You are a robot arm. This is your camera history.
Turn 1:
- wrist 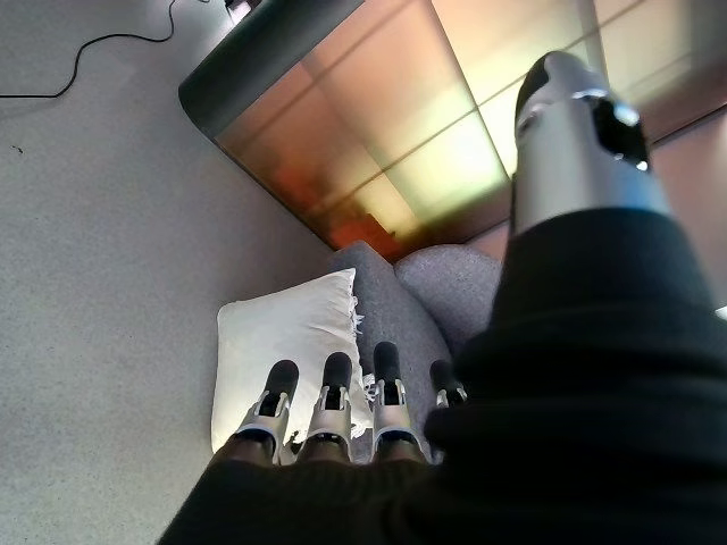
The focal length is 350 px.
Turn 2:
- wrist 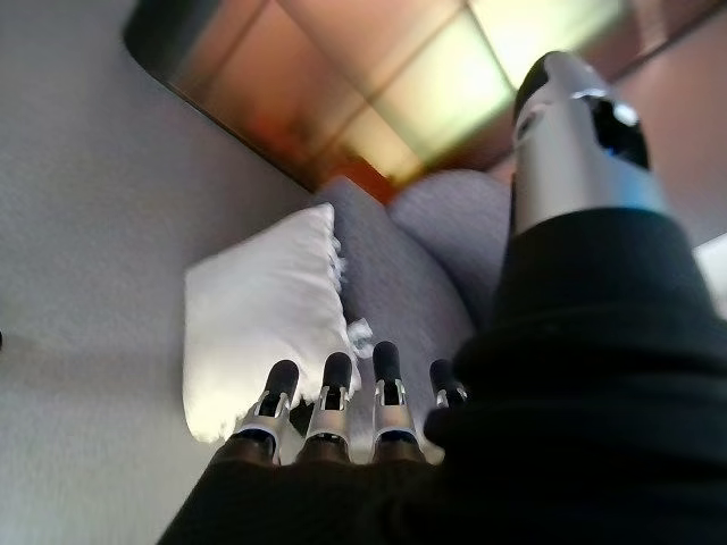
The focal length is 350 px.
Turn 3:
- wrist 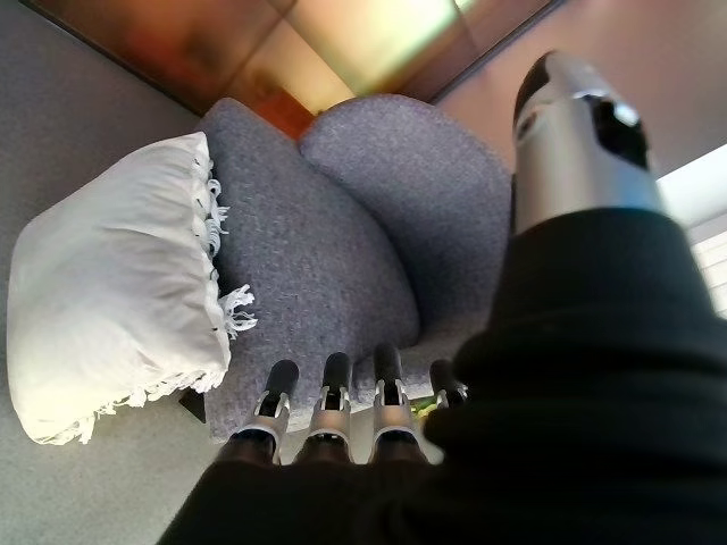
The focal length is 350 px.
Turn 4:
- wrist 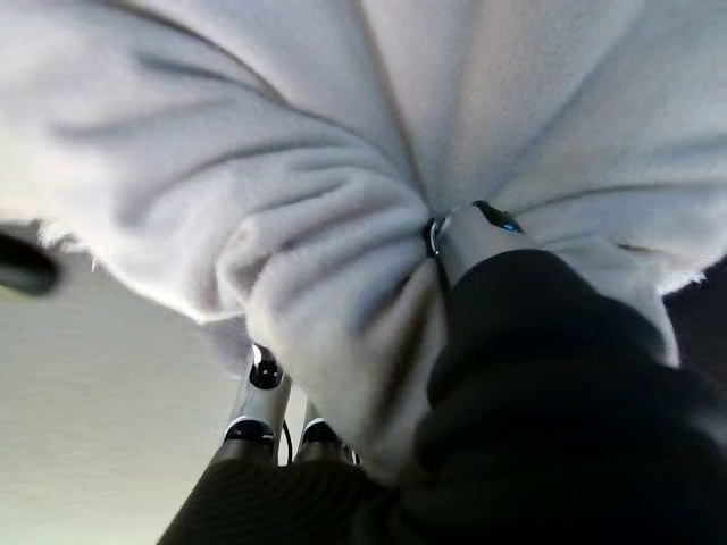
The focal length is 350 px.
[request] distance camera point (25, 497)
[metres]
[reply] 0.46 meters
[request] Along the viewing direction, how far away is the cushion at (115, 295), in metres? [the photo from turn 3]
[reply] 0.43 meters
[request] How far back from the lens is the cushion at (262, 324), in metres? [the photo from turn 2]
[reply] 0.63 meters
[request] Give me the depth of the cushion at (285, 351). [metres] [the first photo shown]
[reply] 0.78 meters
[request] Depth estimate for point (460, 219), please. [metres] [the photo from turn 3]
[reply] 0.99 meters
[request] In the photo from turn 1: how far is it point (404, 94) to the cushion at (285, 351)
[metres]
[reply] 1.05 meters
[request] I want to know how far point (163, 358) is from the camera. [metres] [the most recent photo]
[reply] 0.54 meters
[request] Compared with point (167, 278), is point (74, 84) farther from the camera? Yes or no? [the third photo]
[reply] yes
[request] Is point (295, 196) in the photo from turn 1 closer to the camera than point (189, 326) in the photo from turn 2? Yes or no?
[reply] no
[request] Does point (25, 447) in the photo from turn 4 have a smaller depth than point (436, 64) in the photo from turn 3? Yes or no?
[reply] yes
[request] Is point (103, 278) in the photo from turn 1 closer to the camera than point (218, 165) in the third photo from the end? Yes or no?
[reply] yes
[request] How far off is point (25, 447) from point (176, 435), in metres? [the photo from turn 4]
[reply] 0.19 meters
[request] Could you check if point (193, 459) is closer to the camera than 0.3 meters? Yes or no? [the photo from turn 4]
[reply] no
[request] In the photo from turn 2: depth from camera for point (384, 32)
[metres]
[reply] 1.16 meters
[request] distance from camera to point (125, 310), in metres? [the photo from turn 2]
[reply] 0.73 meters
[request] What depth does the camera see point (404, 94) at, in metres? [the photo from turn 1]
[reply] 1.30 meters
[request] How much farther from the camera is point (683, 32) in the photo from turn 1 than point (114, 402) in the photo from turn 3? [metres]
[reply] 0.71 meters
